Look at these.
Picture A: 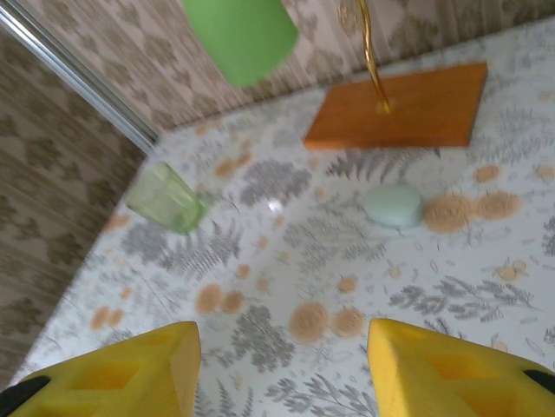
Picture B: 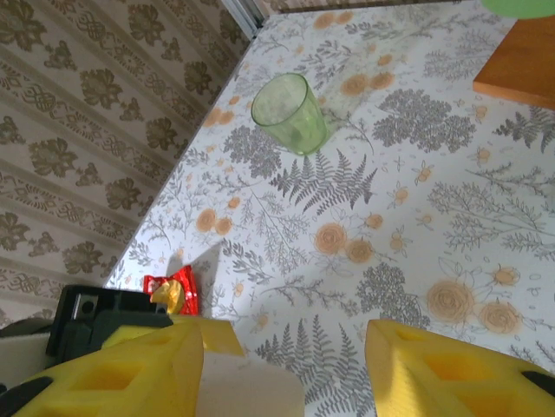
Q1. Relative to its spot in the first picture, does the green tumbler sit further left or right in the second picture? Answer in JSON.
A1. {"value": "right"}

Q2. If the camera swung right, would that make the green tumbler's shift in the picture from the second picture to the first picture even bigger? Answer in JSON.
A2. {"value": "yes"}

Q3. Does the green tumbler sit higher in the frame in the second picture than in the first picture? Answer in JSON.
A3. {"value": "yes"}

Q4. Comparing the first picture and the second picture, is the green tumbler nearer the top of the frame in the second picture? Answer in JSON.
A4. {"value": "yes"}

